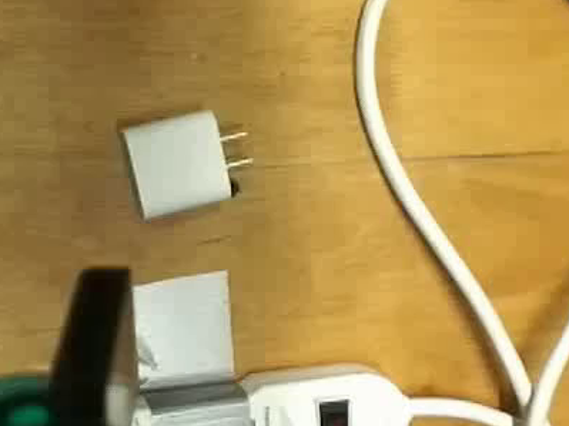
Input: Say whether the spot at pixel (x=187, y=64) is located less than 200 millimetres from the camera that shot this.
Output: No.
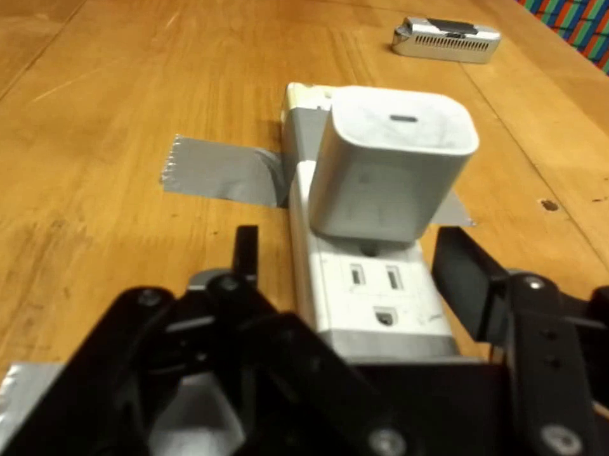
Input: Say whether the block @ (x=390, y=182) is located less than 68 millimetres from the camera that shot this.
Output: No.
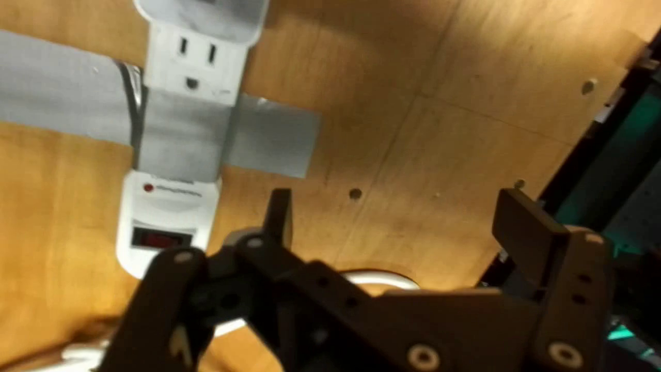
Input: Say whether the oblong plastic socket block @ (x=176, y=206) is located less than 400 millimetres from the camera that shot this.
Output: Yes.
